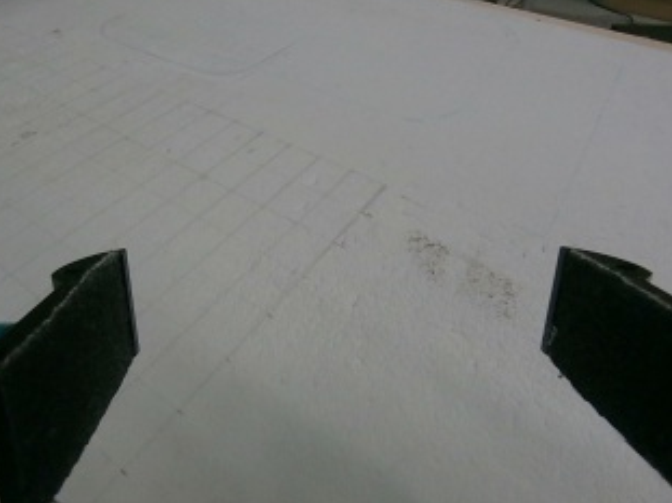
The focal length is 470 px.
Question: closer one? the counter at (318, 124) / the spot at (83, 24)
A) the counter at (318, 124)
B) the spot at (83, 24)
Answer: A

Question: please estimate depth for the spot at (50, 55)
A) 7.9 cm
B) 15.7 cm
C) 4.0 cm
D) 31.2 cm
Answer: D

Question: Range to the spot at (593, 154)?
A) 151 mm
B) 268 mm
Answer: B

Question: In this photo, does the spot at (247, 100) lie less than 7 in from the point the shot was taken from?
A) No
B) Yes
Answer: A

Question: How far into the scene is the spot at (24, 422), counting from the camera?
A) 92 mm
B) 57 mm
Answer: B

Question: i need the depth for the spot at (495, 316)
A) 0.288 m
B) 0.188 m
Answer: B

